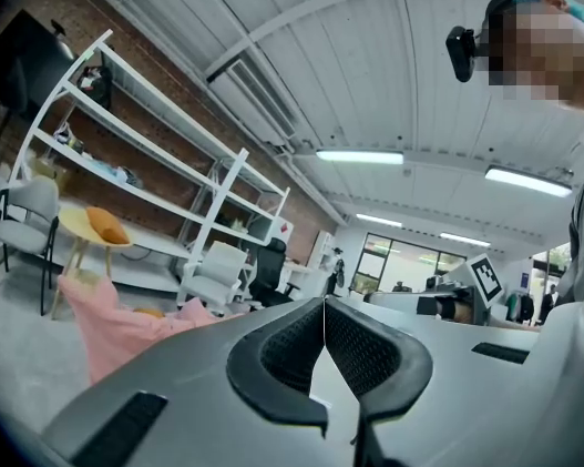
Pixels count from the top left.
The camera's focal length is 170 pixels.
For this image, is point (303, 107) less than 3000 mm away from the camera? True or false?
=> true
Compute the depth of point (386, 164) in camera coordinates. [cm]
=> 231.4 cm
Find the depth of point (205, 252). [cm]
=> 218.6 cm
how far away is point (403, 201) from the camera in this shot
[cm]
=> 313.7 cm
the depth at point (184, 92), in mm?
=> 1619 mm
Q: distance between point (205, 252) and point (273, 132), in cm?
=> 195.2 cm
